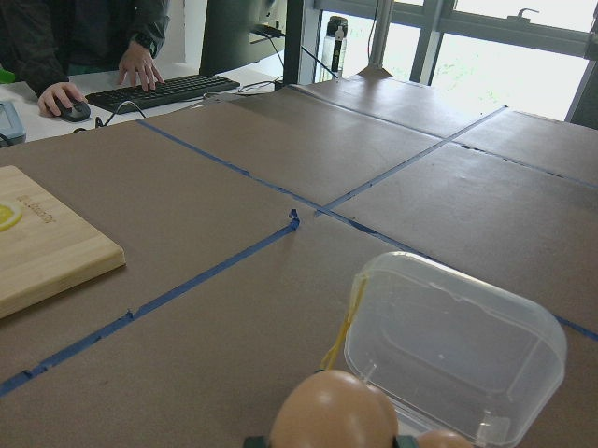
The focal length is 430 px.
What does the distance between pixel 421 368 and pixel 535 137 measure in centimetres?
81.9

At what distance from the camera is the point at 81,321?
342 mm

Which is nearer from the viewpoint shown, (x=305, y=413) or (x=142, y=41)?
(x=305, y=413)

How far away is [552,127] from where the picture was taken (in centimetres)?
97.4

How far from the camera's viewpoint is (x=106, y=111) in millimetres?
1029

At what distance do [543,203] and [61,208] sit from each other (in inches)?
24.51

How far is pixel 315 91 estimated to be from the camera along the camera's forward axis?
1038 mm

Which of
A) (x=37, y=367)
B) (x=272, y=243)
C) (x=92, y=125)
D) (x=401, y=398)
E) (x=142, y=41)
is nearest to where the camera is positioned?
(x=401, y=398)

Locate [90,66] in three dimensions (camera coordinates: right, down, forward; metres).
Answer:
(-0.619, -0.474, 1.284)

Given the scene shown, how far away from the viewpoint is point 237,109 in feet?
2.815

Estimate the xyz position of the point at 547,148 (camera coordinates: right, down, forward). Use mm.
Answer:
(480, -151, 841)

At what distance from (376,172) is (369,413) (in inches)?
21.31

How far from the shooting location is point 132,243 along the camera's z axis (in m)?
0.439

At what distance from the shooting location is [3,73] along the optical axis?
110.0cm

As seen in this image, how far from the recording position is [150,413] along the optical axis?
281mm

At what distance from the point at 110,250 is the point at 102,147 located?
297mm

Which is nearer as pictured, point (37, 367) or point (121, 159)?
point (37, 367)

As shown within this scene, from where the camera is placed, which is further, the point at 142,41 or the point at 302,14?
the point at 142,41

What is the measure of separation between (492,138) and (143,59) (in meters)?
0.910

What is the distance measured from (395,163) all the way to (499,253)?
0.826ft

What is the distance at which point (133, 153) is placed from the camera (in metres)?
0.628

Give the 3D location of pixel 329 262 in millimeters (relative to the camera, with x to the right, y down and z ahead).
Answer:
(31, 37, 446)

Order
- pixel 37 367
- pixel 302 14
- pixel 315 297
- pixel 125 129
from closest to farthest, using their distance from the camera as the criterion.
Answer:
pixel 37 367 < pixel 315 297 < pixel 125 129 < pixel 302 14
